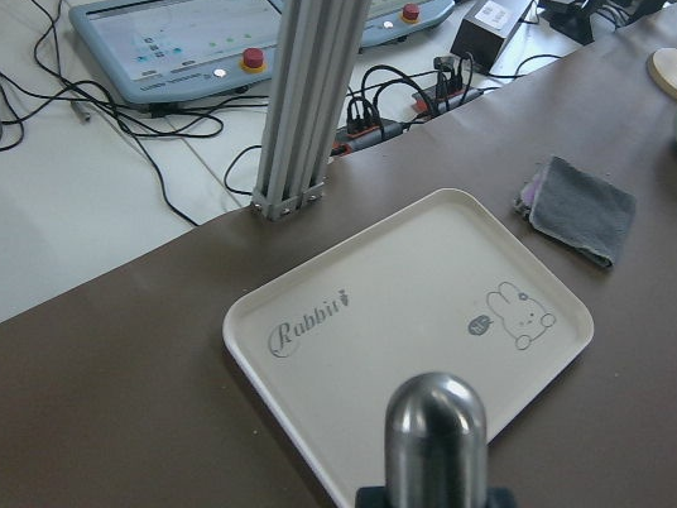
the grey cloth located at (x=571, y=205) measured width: 12.6 cm
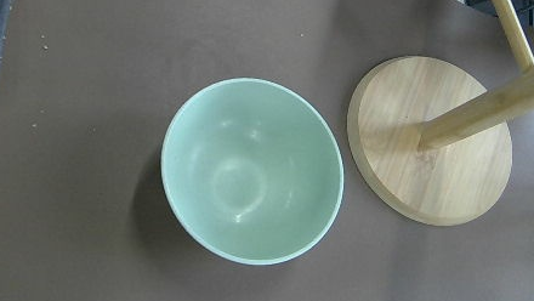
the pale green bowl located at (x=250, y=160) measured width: 13.3 cm
